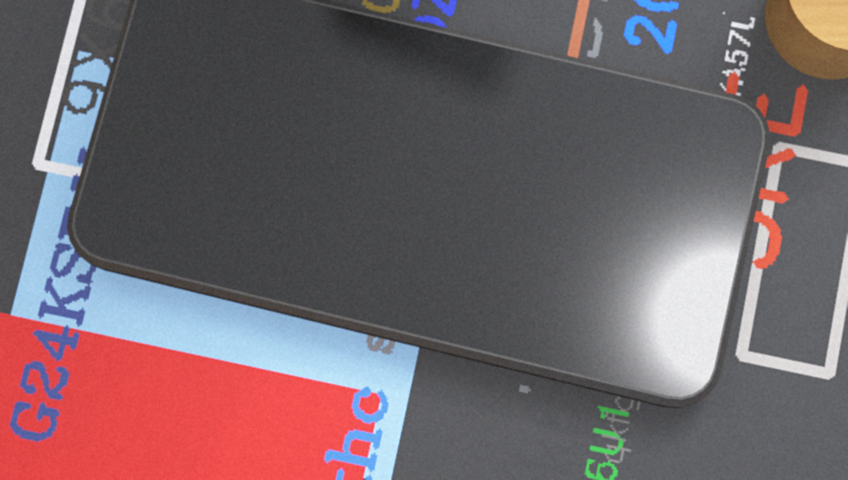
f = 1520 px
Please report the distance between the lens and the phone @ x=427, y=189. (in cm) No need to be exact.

32 cm

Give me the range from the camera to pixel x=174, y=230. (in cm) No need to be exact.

32 cm

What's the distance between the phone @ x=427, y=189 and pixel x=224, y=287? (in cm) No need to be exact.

5 cm

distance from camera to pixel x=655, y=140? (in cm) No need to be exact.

33 cm

